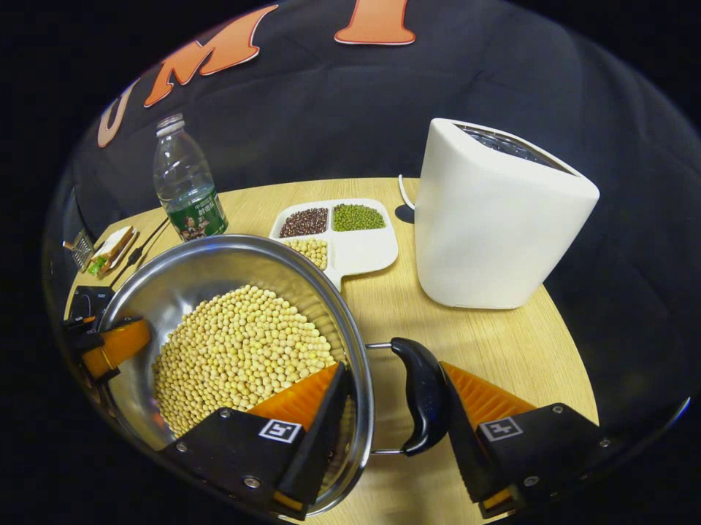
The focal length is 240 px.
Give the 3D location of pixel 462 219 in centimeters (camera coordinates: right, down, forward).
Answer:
(6.6, -3.1, 13.2)

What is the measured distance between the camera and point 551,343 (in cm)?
14.7

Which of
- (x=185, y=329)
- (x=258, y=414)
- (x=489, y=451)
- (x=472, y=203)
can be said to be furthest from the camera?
(x=185, y=329)

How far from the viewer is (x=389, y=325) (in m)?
0.184

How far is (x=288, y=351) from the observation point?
6.18 inches

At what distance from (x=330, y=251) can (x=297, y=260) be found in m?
0.074

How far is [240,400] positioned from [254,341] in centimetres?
5.4

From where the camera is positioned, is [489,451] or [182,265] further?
[182,265]

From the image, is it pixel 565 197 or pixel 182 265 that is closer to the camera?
pixel 565 197

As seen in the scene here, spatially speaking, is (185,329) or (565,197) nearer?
(565,197)

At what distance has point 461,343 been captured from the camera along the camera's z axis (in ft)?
0.537

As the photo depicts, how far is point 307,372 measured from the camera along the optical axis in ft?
0.469

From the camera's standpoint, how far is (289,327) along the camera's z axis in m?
0.172

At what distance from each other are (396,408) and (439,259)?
12.4cm

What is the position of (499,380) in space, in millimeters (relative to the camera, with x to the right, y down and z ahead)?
(110, 99, 134)

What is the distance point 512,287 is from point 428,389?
0.118 m

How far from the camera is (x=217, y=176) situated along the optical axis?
47.9 cm

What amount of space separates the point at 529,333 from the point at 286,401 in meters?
0.200

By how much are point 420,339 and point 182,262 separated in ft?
0.716

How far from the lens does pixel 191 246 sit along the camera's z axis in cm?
17.8

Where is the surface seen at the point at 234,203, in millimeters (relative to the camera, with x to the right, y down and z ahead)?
(-206, -120, 378)

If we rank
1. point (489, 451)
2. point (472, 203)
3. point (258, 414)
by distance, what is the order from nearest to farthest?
1. point (489, 451)
2. point (258, 414)
3. point (472, 203)

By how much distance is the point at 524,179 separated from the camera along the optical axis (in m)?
0.095
